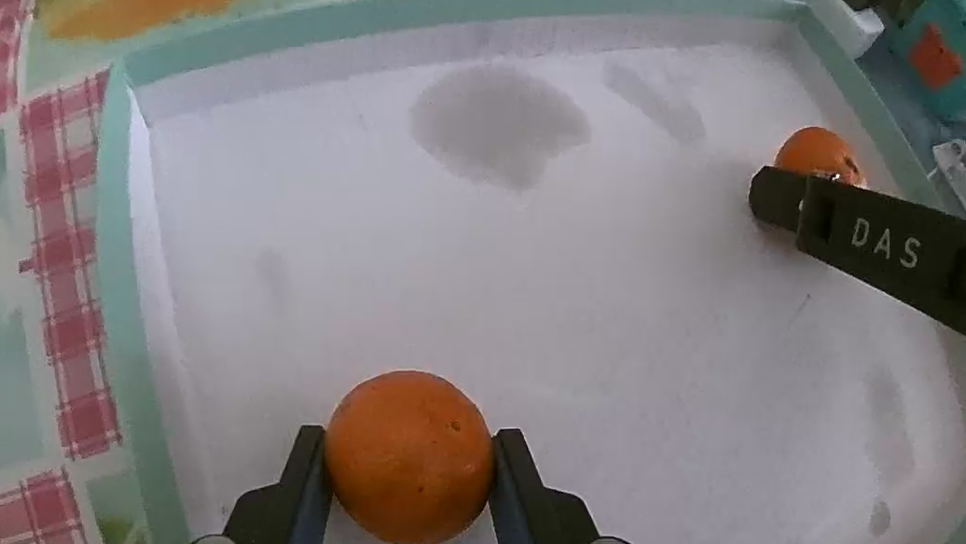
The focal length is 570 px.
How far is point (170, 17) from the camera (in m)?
0.179
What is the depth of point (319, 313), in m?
0.143
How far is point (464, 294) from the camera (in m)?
0.150
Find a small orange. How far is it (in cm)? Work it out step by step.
Pixel: (406, 441)
Endpoints: (325, 457), (492, 457)
Apparent size = 492 - 325 = 167 px
Actual size: about 3.2 cm
Distance from the camera = focal length * actual size / apparent size = 570 * 3.2 / 167 = 10.9 cm
